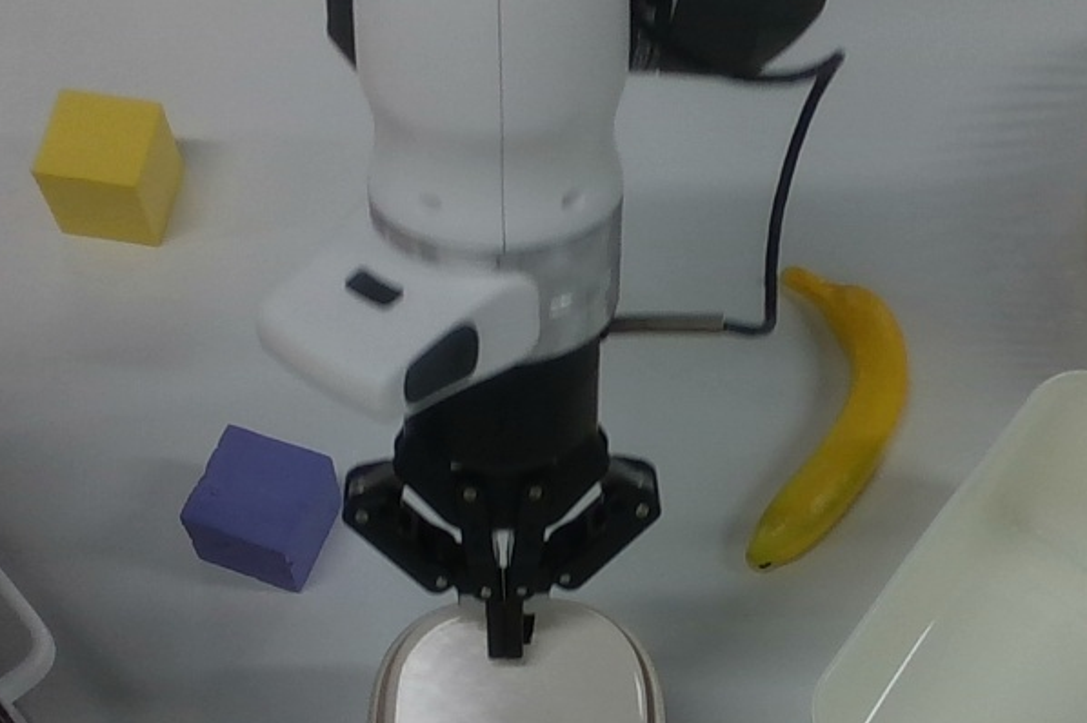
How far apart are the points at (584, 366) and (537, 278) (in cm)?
5.9
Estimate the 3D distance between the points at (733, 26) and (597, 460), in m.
0.170
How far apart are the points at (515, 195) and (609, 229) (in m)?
0.044
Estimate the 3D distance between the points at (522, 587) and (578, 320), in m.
0.153
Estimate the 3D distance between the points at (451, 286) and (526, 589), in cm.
18.0
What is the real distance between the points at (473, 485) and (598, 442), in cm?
5.1
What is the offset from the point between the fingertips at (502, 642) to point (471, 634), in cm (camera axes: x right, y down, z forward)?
-1.2, -0.5, -1.4
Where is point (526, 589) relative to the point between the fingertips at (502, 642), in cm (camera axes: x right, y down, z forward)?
1.2, -2.6, -3.8
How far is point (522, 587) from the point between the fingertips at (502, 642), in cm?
4.8
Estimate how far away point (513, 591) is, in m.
0.668
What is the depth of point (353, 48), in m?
0.550
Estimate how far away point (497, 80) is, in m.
0.481
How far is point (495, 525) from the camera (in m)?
0.645
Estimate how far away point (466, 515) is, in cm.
62.9
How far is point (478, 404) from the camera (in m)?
0.572
